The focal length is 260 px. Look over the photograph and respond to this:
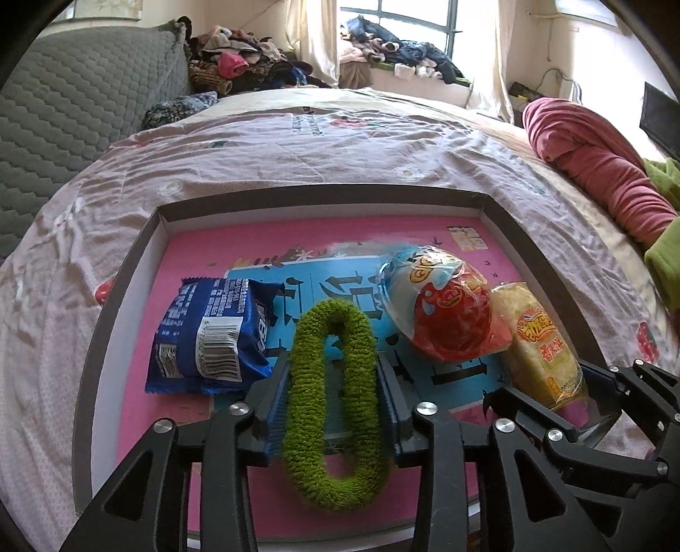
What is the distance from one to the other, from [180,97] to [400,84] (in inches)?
79.44

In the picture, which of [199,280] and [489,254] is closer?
[199,280]

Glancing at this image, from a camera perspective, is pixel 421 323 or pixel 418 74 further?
pixel 418 74

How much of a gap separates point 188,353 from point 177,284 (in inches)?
3.08

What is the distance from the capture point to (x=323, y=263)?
0.18m

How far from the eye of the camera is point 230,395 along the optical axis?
0.384 feet

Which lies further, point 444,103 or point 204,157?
point 444,103

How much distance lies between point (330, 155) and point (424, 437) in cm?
30.6

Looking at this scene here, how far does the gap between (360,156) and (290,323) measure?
0.784ft

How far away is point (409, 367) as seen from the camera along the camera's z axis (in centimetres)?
13.3

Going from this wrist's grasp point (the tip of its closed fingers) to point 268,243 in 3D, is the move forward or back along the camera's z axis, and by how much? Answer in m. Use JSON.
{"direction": "forward", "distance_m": 0.059}

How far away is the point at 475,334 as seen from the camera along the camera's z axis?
0.10m

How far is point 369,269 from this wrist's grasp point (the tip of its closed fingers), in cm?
7.2

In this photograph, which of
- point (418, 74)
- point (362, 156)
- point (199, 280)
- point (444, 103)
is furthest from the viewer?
point (418, 74)

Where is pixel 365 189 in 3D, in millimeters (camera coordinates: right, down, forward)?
(25, -83, 204)

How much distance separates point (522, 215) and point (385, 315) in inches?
9.46

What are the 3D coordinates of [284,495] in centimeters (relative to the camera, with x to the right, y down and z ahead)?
(-2.2, 9.0, 8.8)

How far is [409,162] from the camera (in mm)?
291

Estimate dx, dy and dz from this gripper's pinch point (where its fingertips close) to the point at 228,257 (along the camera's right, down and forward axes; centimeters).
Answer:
(-7.8, -5.9, 4.8)

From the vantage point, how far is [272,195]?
0.20 m

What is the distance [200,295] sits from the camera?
0.13 metres

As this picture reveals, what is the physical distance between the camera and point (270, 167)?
26.7 cm

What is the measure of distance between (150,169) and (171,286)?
0.905 ft

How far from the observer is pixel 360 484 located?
0.08m

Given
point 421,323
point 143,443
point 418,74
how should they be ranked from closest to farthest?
point 143,443 < point 421,323 < point 418,74

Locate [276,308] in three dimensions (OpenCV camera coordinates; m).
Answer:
(-0.035, 0.010, 0.153)

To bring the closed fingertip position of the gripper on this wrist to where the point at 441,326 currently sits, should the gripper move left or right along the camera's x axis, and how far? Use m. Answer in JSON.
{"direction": "right", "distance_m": 0.044}
